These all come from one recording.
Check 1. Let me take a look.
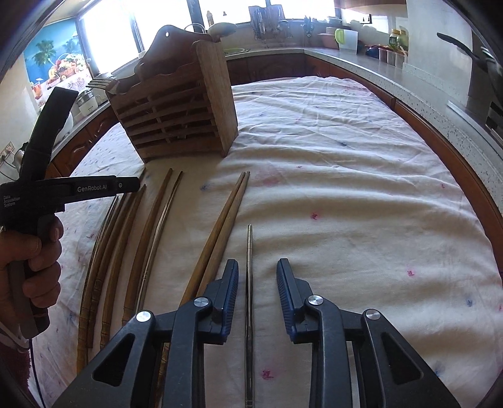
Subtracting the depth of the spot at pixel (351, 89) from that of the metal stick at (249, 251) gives -202 mm.
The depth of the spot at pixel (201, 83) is 148 mm.
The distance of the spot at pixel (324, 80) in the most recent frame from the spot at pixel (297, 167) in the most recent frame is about 378 mm.
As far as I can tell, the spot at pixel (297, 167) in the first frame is 185 mm from the camera.
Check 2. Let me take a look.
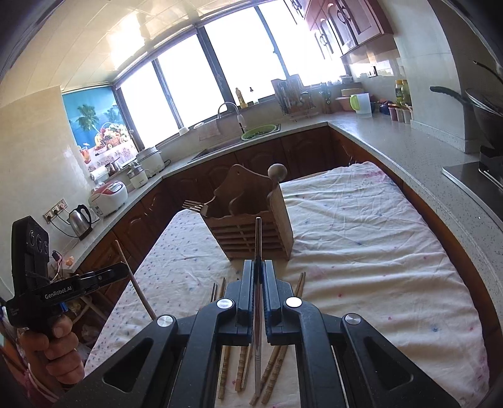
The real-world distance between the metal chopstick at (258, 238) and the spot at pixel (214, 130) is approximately 1910 mm.
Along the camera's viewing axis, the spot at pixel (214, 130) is 1788 mm out.
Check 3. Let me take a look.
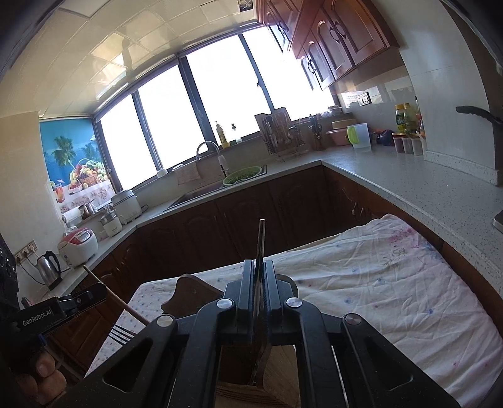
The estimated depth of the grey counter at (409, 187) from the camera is 396 mm.
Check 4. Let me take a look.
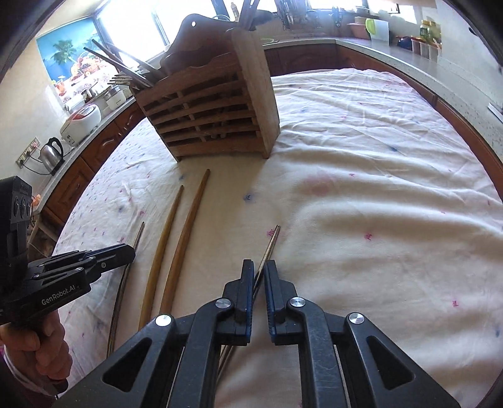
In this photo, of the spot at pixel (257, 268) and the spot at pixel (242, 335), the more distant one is the spot at pixel (257, 268).
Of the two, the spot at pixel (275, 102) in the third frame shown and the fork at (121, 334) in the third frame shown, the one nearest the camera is the fork at (121, 334) in the third frame shown.
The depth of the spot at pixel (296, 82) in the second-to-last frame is 1506 mm.
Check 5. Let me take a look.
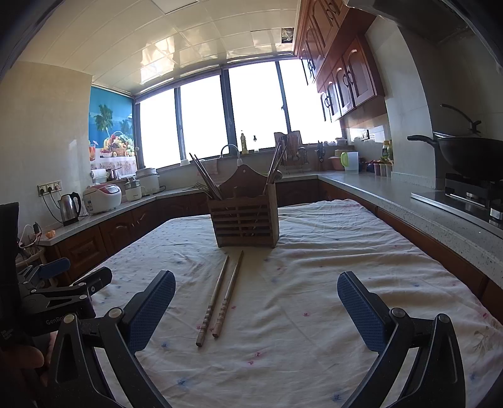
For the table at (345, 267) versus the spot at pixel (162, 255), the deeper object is the spot at pixel (162, 255).
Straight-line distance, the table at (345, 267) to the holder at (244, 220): 232 mm.
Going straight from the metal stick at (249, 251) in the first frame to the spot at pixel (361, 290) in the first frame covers 83 mm.
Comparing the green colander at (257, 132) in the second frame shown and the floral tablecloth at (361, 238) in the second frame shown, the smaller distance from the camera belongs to the floral tablecloth.
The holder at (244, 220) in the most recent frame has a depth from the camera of 423 mm.
